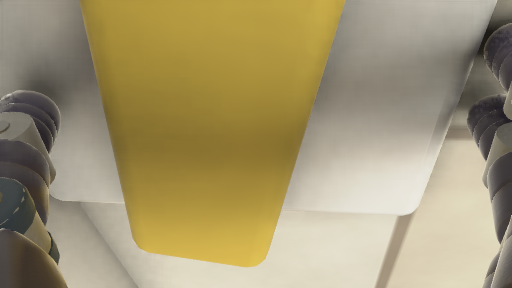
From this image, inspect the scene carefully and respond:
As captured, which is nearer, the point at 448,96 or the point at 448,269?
the point at 448,96

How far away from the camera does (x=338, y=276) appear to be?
253 millimetres

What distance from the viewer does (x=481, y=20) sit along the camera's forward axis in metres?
0.104

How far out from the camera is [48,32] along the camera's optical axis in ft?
0.393

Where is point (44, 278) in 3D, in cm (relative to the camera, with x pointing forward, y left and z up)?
(6.9, 3.6, -2.3)

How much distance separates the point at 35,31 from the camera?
120 mm

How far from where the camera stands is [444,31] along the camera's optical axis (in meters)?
0.106

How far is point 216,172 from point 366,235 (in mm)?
127

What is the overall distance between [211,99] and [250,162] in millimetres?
24

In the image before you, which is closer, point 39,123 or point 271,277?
point 39,123

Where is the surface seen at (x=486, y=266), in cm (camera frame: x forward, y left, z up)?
(22.5, -12.8, -6.8)

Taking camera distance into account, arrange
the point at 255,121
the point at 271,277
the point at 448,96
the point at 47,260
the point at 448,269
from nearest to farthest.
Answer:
1. the point at 47,260
2. the point at 255,121
3. the point at 448,96
4. the point at 448,269
5. the point at 271,277

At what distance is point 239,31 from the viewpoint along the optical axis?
0.081 metres

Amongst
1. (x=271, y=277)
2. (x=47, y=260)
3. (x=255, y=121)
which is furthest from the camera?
(x=271, y=277)

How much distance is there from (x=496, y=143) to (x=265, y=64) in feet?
0.224

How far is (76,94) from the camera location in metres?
0.138

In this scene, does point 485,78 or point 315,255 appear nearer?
point 485,78

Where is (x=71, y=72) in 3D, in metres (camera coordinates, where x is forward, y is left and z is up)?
(0.131, 0.059, 0.023)

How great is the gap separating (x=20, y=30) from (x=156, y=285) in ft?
0.726

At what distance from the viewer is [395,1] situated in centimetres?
10.2

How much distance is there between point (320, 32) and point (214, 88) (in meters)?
0.027

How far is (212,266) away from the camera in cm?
26.1
